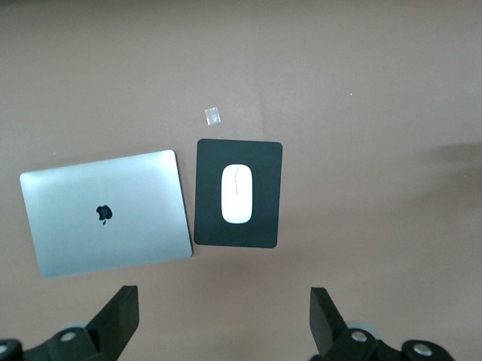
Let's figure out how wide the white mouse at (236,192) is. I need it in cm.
Something like 5.8 centimetres.

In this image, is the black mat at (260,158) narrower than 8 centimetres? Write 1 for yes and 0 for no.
0

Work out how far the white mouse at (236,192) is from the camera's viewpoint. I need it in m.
0.562 metres.

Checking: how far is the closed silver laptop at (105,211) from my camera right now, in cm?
Around 55.9 centimetres.

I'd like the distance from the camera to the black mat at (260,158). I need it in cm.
That's 55.7 centimetres.

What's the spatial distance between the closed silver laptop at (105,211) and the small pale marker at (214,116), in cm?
Around 27.8 centimetres.

